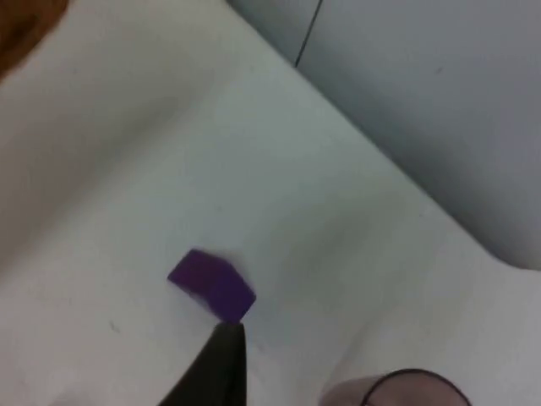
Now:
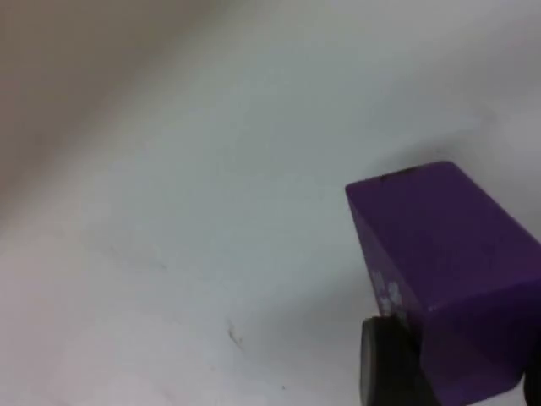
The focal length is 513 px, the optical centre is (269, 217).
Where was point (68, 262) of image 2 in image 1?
[15, 298]
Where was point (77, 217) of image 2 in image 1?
[18, 274]
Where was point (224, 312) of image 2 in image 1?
[107, 308]
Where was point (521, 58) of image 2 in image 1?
[232, 169]
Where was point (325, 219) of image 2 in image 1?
[153, 254]
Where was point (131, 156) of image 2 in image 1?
[44, 238]
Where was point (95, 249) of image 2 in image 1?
[30, 289]
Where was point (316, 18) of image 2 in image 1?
[134, 160]
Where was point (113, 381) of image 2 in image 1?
[50, 354]
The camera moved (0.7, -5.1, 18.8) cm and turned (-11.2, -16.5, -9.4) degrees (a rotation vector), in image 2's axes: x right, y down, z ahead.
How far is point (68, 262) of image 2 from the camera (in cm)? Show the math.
In image 1: (15, 298)
Lens distortion: small
Without the rotation = (15, 298) rotated by (11.2, 16.5, 9.4) degrees = (180, 167)
Shift in x = 180 - 68 = 112 px
Pixels from centre = 180 - 269 = -89 px
Depth = (focal length * move right - pixels from centre * move ahead) / shift = (513 * 0.7 - (-89) * 18.8) / 112 = (359.1 - (-1673.2)) / 112 = 2032.3 / 112 = 18.1 cm
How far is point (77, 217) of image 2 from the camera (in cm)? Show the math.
In image 1: (18, 274)
Lens distortion: small
Without the rotation = (18, 274) rotated by (11.2, 16.5, 9.4) degrees = (184, 146)
Shift in x = 184 - 77 = 107 px
Pixels from centre = 184 - 269 = -85 px
Depth = (focal length * move right - pixels from centre * move ahead) / shift = (513 * 0.7 - (-85) * 18.8) / 107 = (359.1 - (-1598)) / 107 = 1957.1 / 107 = 18.3 cm
